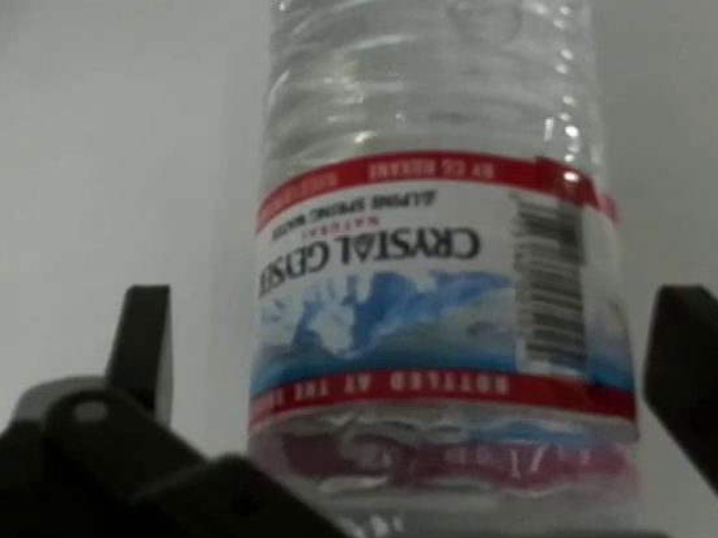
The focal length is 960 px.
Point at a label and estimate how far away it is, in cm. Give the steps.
Location: (441, 303)
Opposite edges: (259, 312), (625, 325)
Size in the image = √((625 - 259)² + (325 - 312)²) = 366 px
Physical size ≈ 5.9 cm
Depth = focal length · physical size / size in the image = 960 · 5.9 / 366 = 15.5 cm
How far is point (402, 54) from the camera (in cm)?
16.7
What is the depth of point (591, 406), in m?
0.144
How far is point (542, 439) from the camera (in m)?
0.140
